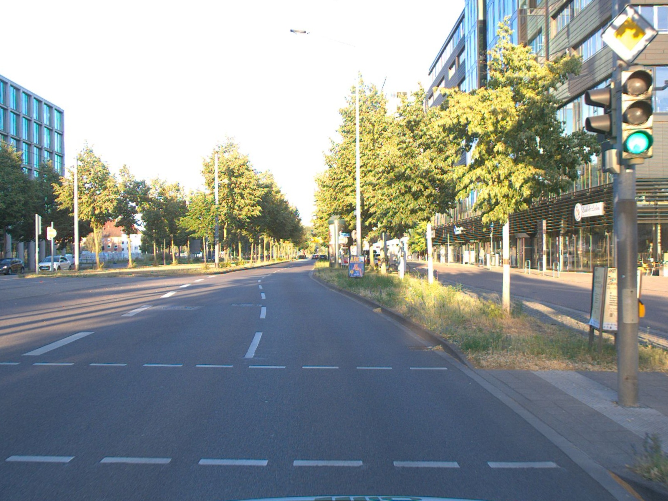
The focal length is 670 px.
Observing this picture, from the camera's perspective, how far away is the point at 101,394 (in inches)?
281

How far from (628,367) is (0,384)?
7787 mm

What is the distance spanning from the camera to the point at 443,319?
1353 centimetres

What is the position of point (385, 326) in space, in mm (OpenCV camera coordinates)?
(1068, 1485, 13890)

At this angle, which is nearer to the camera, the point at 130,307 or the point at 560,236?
the point at 130,307

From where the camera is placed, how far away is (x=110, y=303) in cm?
1881

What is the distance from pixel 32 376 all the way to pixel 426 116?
15.4 m

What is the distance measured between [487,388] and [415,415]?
1.53 metres

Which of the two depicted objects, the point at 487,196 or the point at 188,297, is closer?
the point at 487,196

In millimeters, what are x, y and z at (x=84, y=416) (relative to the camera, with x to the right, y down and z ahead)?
(-2305, 1456, 6224)

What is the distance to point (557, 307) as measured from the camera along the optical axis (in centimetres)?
1951

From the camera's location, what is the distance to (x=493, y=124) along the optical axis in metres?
11.6

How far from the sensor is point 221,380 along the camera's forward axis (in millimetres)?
7973

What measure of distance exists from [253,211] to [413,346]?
48.7m

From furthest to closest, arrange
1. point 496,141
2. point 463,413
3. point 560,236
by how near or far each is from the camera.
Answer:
point 560,236
point 496,141
point 463,413

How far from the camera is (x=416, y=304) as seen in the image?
14766 millimetres

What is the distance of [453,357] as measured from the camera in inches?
388

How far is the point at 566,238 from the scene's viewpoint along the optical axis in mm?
45915

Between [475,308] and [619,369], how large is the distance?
21.6ft

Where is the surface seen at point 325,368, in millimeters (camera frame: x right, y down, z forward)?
(-119, 1465, 8810)

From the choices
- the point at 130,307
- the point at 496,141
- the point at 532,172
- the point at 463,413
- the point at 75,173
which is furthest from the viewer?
the point at 75,173

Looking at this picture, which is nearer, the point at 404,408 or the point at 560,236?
the point at 404,408

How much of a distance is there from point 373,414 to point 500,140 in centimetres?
831
